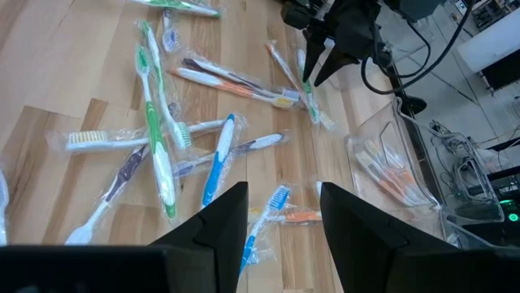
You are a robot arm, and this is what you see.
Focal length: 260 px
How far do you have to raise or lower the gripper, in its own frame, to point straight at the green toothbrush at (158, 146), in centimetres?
Down: 3.0 centimetres.
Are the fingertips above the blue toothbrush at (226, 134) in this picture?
No.
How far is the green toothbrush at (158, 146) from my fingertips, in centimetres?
About 17.6 centimetres.
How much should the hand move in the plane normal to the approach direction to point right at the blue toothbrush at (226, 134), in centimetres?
Left: 4.9 centimetres; down: 3.5 centimetres.
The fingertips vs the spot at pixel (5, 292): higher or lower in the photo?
Higher.
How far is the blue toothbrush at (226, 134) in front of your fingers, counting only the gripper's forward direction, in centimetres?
About 18.9 centimetres.
